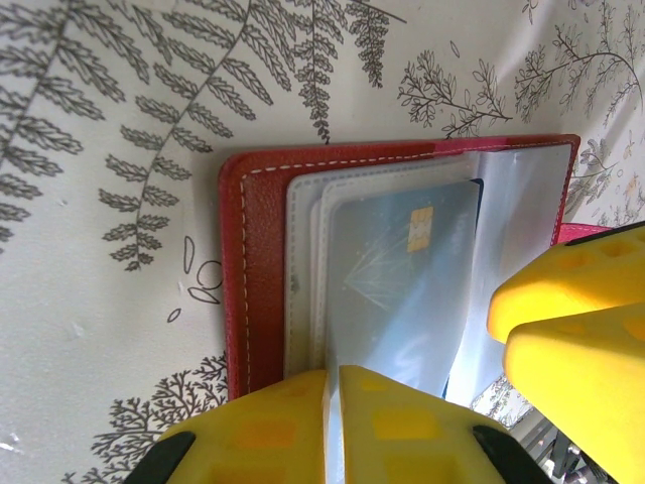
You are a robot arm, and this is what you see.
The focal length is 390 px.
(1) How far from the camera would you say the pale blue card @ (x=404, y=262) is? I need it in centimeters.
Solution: 10.3 cm
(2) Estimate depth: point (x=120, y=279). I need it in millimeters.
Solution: 65 mm
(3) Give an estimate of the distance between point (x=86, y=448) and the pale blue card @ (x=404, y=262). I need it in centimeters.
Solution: 7.9 cm
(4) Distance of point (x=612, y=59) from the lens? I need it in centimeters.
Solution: 17.7 cm
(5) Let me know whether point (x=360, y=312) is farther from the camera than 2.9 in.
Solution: yes
